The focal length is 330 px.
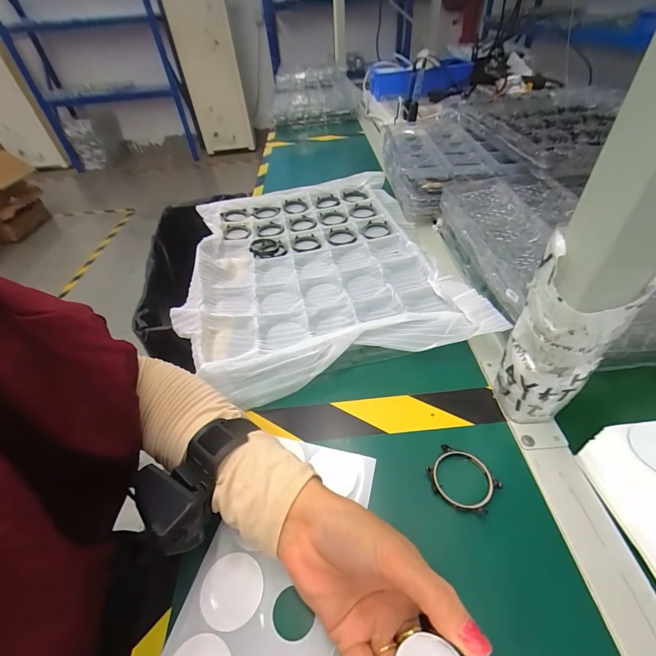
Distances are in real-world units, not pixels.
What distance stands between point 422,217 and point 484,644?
0.529 m

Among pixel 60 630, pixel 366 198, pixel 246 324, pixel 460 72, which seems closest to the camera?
pixel 60 630

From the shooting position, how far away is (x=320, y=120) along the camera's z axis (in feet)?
3.493

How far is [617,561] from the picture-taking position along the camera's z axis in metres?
0.229

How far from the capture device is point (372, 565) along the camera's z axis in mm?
181

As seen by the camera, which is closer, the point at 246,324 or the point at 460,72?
the point at 246,324

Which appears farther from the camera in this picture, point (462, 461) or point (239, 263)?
point (239, 263)

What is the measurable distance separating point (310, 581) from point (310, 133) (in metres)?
1.159

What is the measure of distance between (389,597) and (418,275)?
353 millimetres

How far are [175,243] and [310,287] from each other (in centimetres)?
66.7

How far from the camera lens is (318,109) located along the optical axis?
1.032m

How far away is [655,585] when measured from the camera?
0.219 meters

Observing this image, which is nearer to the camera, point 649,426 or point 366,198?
point 649,426

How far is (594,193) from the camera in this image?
189 millimetres

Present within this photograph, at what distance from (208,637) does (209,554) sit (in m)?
0.047

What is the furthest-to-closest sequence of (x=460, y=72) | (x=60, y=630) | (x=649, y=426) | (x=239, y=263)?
(x=460, y=72), (x=239, y=263), (x=649, y=426), (x=60, y=630)

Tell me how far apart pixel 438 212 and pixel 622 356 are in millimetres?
335

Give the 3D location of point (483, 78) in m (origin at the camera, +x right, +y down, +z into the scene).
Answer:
(0.527, -0.846, 1.127)

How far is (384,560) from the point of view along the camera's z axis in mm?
181

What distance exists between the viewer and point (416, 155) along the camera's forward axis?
60.2 cm

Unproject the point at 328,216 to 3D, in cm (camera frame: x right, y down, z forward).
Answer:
(0.0, -20.1, 60.3)

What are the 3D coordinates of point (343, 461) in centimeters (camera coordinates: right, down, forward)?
(1.3, 11.9, 29.6)

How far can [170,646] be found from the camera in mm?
215
